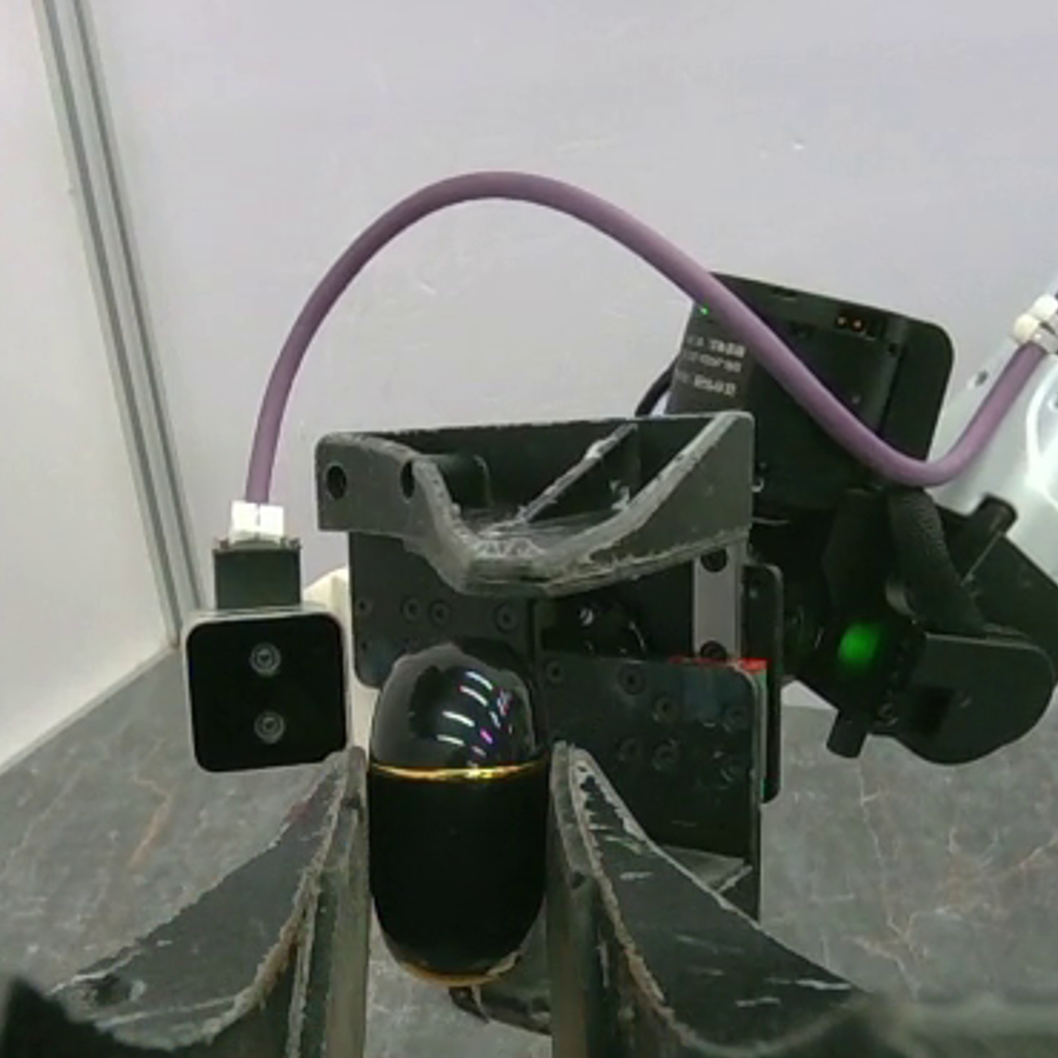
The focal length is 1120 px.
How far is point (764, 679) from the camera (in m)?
0.224
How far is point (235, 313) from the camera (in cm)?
88.1
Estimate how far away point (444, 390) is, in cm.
84.1
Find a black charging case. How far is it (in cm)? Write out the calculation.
Location: (456, 836)
Edges: (456, 647), (456, 985)
Span in pixels = 985 − 647 = 338 px
Physical span ≈ 4.2 cm
Depth = focal length × physical span ÷ span in pixels = 1120 × 4.2 ÷ 338 = 13.9 cm
